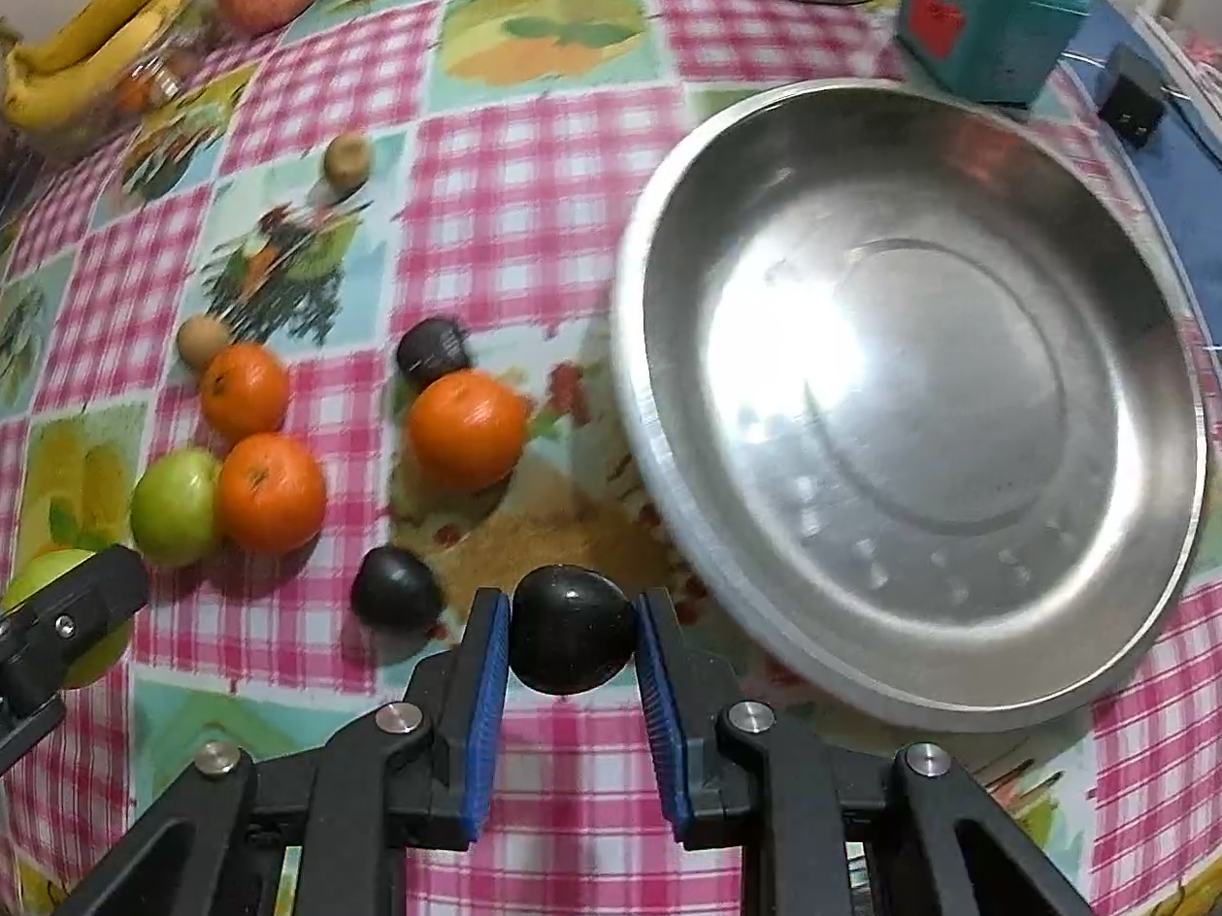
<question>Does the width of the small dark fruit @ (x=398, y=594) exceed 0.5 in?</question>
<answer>yes</answer>
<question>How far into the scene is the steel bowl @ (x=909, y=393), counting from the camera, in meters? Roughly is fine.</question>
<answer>approx. 0.18 m</answer>
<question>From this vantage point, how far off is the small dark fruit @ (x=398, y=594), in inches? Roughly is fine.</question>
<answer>approx. 6 in</answer>
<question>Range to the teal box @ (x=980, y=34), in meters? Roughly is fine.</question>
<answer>approx. 0.17 m</answer>
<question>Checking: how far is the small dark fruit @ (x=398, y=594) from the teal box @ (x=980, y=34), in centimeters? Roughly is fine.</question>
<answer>approx. 33 cm</answer>
